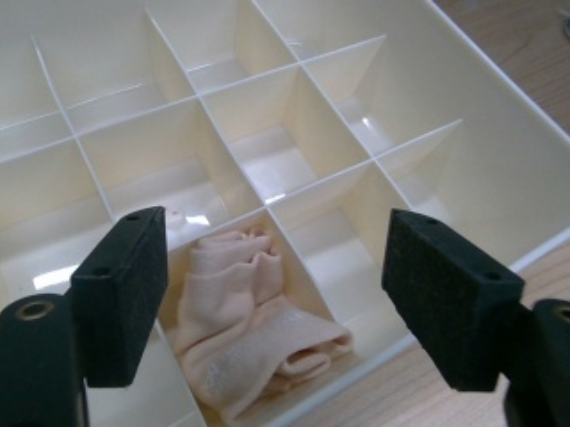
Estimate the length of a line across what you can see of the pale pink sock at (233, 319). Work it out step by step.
Physical size ≈ 5.3 cm
Opposite edges: (190, 267), (288, 385)
Size in the image = √((288 − 190)² + (385 − 267)²) = 153 px
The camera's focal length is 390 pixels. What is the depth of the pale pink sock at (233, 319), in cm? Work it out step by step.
Depth = focal length × physical size ÷ size in the image = 390 × 5.3 ÷ 153 = 13.5 cm
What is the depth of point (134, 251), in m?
0.078
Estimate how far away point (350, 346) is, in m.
0.133
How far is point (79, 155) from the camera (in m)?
0.173
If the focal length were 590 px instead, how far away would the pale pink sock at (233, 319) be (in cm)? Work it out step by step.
Depth = focal length × physical size ÷ size in the image = 590 × 5.3 ÷ 153 = 20.4 cm
